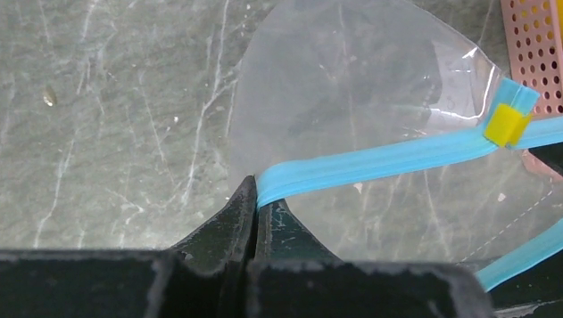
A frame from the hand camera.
> What is the depth value of point (x=195, y=146)?
[a] 67.4 cm
[b] 41.7 cm
b
> depth of the teal-blue zipper located at (x=374, y=164)
[a] 23.0 cm
[b] 8.9 cm
[c] 14.3 cm
c
> Give the depth of the pink basket located at (x=531, y=21) relative to the camera.
[a] 27.3 cm
[b] 39.0 cm
b
> Depth to point (x=336, y=167), please.
[a] 3.5 cm
[b] 5.6 cm
[c] 8.8 cm
[d] 14.0 cm
d
> Which is the closer of the two, point (x=112, y=89) or point (x=78, y=299)?
[a] point (x=112, y=89)
[b] point (x=78, y=299)
b
> What's the as-the-crow-flies distance from point (x=78, y=299) to the pink basket located at (x=531, y=21)?
[a] 25.6 cm
[b] 13.7 cm
[c] 88.9 cm
[d] 47.7 cm
d
> If I'm looking through this camera, how far away is point (x=3, y=89)?
[a] 22.6 cm
[b] 13.1 cm
[c] 7.6 cm
[d] 39.0 cm
d
